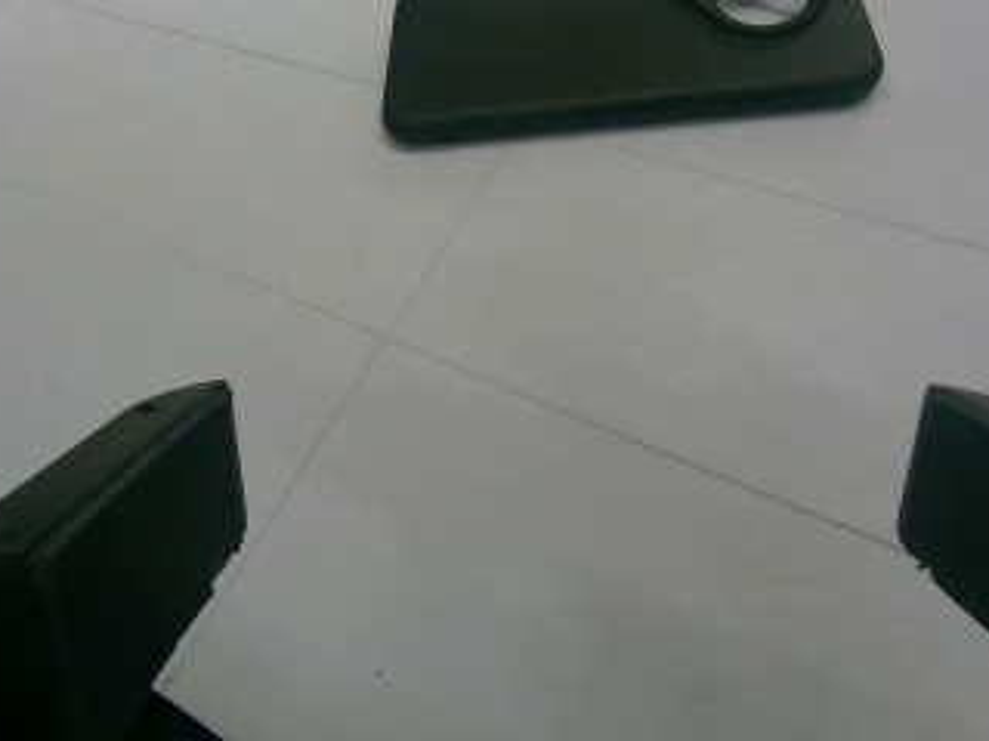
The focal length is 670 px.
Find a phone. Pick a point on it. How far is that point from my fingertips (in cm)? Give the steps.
Where the fingertips would meet: pixel (558, 421), depth ≈ 11.2 cm
Phone: pixel (625, 60), depth ≈ 22.8 cm
Forward = object depth - fingertip depth = 22.8 - 11.2 = 11.6 cm
Right of the fingertips ≈ 3.3 cm
Down from the fingertips ≈ -11.5 cm
Distance = √(forward² + right² + down²) = √(11.6² + 3.3² + (-11.5)²) = 16.7 cm
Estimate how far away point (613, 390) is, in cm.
18.6
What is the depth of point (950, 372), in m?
0.175
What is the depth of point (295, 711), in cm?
16.2
